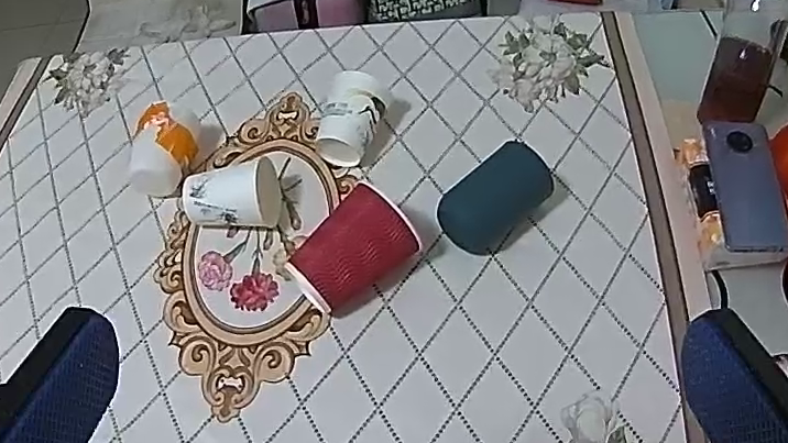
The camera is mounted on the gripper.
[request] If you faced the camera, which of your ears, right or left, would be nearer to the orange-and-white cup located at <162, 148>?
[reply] right
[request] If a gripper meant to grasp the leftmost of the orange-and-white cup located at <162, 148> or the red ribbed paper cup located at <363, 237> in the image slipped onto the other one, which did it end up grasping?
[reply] the red ribbed paper cup
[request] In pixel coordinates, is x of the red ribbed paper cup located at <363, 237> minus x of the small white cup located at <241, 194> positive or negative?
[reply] positive
